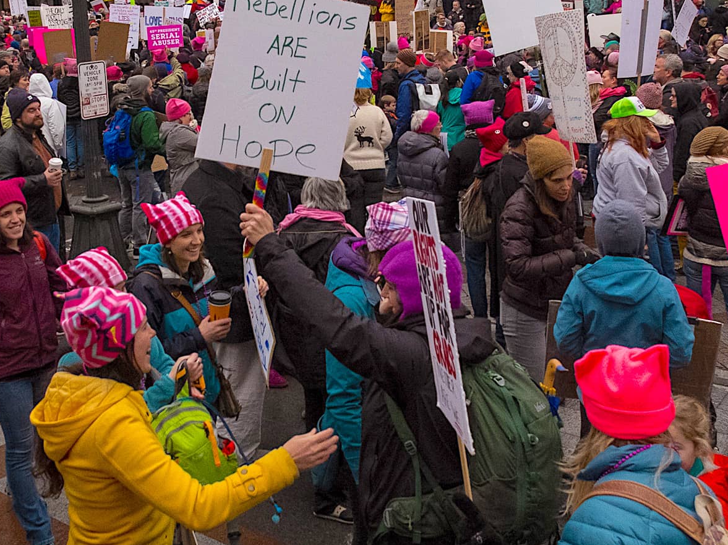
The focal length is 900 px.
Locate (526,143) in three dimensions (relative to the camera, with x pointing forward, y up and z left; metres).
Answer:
(6.00, 0.86, -1.09)

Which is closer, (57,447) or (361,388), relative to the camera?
(57,447)

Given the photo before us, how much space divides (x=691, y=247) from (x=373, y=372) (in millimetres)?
4142

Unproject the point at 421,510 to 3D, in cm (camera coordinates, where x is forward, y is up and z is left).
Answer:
(277, -73, -18)

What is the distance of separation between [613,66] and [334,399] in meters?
9.04

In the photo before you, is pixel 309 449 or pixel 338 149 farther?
pixel 338 149

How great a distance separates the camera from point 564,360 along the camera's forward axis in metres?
4.29

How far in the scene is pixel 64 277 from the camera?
3594 mm

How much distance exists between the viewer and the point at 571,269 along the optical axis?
5182 millimetres

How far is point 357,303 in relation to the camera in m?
4.19

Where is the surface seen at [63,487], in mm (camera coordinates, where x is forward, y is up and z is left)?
(2964, -712, 996)

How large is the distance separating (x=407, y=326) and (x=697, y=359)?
184cm

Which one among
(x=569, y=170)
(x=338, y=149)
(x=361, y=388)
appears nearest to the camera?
(x=338, y=149)

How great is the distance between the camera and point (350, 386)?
408 cm

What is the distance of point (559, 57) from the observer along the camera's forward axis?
22.3ft

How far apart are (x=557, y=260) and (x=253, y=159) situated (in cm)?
225

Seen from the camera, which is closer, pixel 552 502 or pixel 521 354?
pixel 552 502

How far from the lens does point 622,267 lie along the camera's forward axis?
13.1 feet

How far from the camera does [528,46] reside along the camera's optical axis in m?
8.87

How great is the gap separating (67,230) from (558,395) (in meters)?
8.51

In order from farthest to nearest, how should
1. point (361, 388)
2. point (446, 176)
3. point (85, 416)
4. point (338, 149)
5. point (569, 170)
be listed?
point (446, 176) → point (569, 170) → point (361, 388) → point (338, 149) → point (85, 416)

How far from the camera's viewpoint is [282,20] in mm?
3375

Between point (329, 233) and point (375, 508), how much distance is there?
7.07 feet
